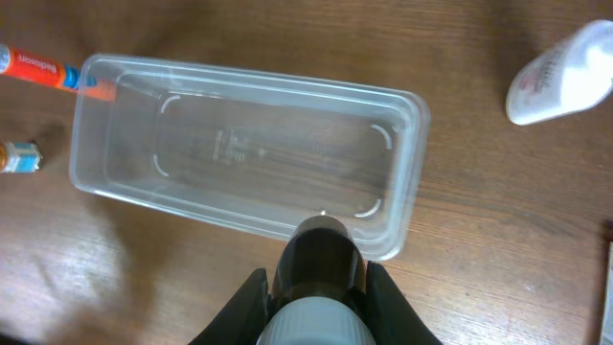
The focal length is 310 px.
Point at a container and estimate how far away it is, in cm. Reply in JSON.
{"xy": [245, 149], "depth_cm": 37.1}
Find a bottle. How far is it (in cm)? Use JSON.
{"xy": [562, 84], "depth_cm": 22.0}
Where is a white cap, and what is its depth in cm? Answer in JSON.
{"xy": [316, 321], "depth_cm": 7.0}
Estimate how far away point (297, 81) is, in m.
0.256
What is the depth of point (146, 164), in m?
0.401
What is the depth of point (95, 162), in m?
0.323
